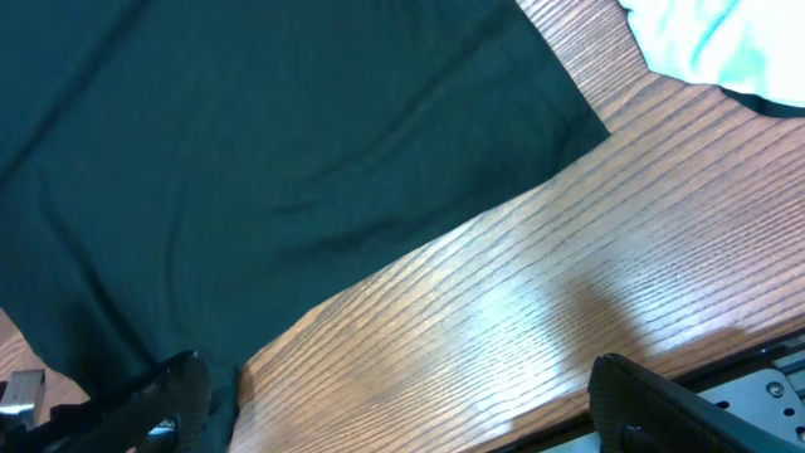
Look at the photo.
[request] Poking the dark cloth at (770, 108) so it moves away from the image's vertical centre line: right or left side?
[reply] left
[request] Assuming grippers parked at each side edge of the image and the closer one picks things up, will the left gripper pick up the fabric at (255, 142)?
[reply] yes
